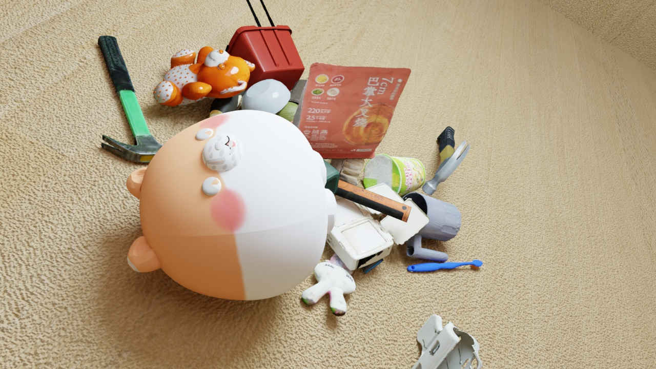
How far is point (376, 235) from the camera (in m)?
0.826
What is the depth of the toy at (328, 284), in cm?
77.7
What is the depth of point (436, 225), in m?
0.874
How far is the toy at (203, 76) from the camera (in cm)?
88.9
